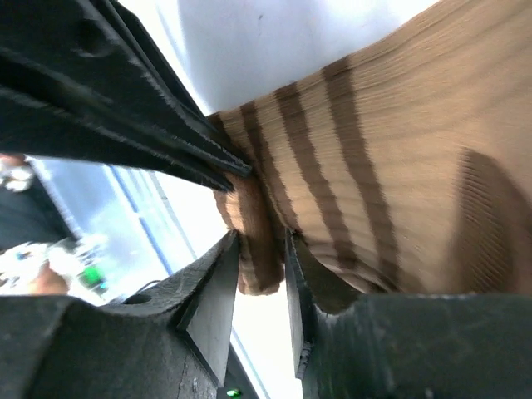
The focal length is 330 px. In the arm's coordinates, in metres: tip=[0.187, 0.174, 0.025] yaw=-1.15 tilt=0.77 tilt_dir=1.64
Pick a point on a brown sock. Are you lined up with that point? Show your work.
Brown sock: at (391, 155)
Going straight down, the gripper lands at: (261, 238)
Error right in the picture: about 0.045 m
Error up in the picture: about 0.054 m
Picture right, in the arm's axes = (cos(yaw), sin(yaw)) = (cos(-1.15), sin(-1.15)) = (0.408, -0.913)
Picture up, in the arm's axes = (-sin(yaw), cos(yaw)) = (0.913, 0.408)
Move = error right * picture right + error up * picture up = 0.045 * (0.408, -0.913) + 0.054 * (0.913, 0.408) = (0.068, -0.019) m
New position = tip + move = (0.187, 0.174) + (0.068, -0.019) = (0.255, 0.155) m
Distance to move = sqrt(0.068^2 + (-0.019)^2) = 0.071 m
Lined up (within 0.02 m)? 0.071 >= 0.02, so no
